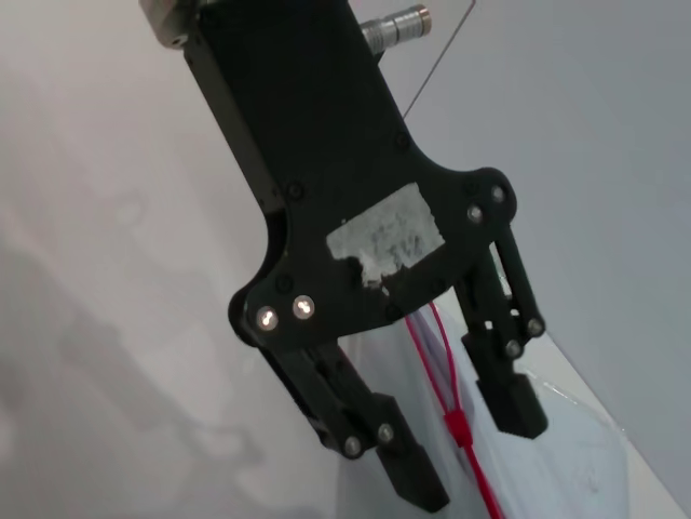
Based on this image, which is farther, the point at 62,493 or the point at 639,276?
the point at 639,276

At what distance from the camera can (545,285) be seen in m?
0.505

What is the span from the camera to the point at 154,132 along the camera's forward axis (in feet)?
1.419

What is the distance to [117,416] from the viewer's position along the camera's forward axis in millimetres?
294

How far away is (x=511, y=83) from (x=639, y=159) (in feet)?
0.381

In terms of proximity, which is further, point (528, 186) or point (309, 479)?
point (528, 186)

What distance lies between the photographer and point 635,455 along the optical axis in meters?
0.457

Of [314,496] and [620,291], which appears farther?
[620,291]

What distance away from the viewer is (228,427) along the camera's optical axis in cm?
31.6

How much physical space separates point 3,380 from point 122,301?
0.069m

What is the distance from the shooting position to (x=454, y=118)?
21.52 inches

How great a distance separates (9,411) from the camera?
27.3cm

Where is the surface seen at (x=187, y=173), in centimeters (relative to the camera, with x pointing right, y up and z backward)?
(-10.6, 5.6, -42.0)

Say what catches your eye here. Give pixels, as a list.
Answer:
- zipper (459,427)

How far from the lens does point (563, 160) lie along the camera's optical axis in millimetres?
474

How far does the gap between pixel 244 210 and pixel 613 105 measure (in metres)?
0.253

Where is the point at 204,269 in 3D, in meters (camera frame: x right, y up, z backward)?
(-0.085, -0.005, -0.373)

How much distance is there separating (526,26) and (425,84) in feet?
0.372
